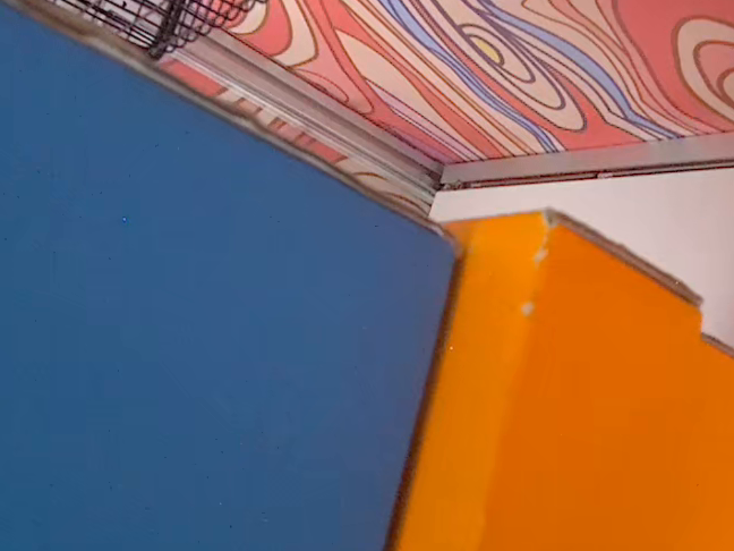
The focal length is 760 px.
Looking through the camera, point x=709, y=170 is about 0.533 m away.
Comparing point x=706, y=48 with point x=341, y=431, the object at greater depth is point x=706, y=48.
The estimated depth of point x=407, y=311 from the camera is 0.104 m.
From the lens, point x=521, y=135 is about 0.682 m away.
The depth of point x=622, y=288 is 0.109 m.
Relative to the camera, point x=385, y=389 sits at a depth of 0.101 m.
